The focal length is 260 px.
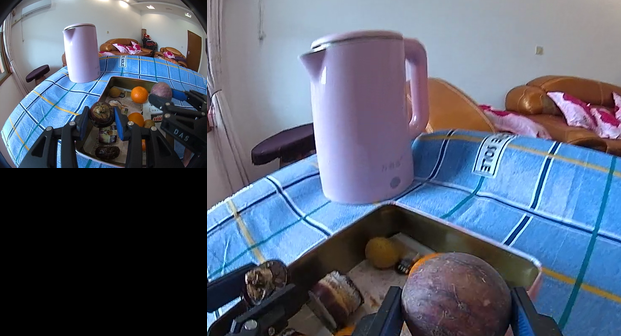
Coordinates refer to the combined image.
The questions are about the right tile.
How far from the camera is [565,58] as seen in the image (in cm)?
225.4

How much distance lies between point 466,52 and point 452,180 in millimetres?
2076

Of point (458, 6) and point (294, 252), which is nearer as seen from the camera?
point (294, 252)

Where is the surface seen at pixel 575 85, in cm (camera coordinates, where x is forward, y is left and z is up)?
(211.3, -151.2, 90.8)

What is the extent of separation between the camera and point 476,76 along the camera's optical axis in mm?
2192

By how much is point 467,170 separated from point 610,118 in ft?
7.572

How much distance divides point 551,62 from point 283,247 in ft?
9.116

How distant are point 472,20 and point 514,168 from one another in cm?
218.1

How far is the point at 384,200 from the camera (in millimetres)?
329

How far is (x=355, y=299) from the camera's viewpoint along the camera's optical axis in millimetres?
161

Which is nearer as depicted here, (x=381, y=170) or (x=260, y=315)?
(x=260, y=315)

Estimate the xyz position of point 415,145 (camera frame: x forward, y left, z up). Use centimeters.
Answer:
(42.4, -0.1, 3.8)

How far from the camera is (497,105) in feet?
7.617

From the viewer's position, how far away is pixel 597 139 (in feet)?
5.182

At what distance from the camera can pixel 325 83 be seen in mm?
279

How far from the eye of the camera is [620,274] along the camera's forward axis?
0.161 meters

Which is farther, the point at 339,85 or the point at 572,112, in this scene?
the point at 572,112
